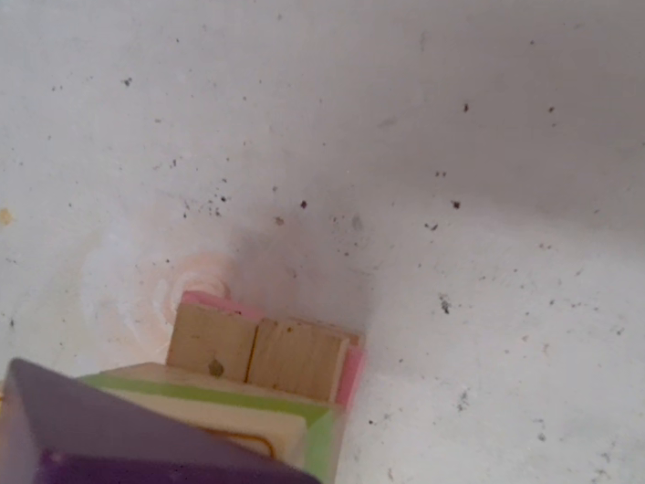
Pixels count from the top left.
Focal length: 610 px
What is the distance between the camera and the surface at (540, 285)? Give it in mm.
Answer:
I'd say 200 millimetres.
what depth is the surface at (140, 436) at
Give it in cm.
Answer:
Looks like 8.4 centimetres.
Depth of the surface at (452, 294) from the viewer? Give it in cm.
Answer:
It's about 20.5 centimetres away.
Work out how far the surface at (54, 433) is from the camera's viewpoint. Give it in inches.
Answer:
Looks like 3.0 inches.
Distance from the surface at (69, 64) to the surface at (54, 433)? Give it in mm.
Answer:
195 millimetres
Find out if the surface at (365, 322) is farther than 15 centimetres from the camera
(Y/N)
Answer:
Y
